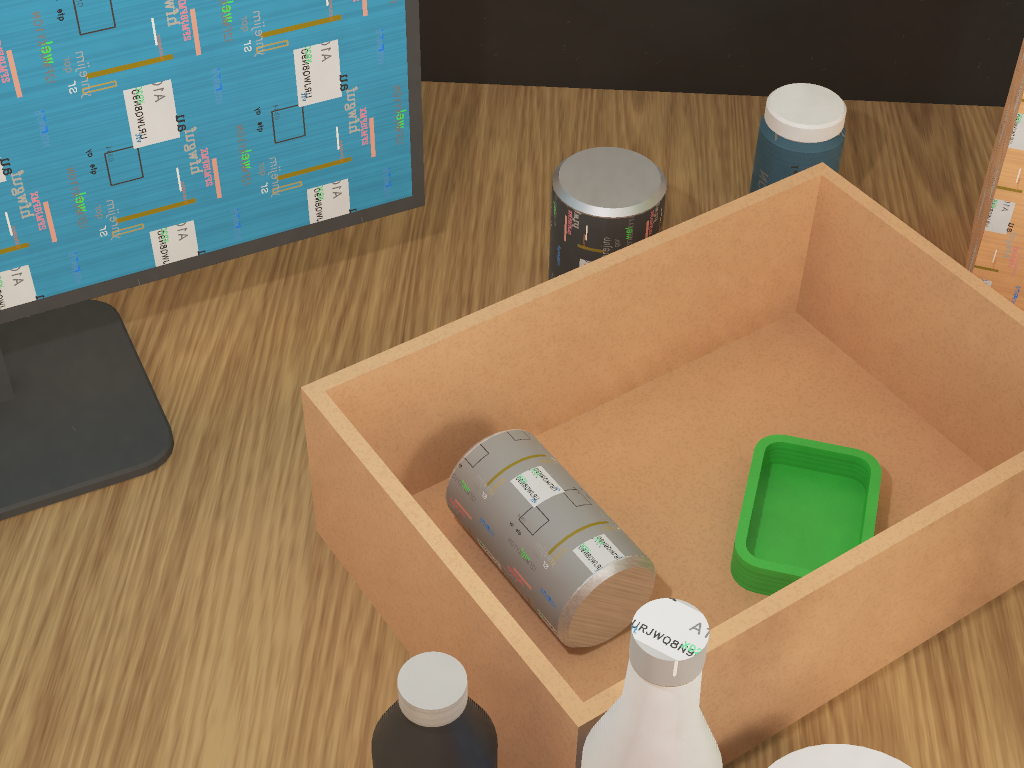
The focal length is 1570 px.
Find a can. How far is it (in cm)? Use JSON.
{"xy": [550, 538], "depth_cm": 85.4}
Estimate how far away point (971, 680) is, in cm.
87.0
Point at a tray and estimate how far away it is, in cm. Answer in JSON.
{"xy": [802, 510], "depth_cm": 95.0}
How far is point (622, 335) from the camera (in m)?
0.984
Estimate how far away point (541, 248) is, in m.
1.135
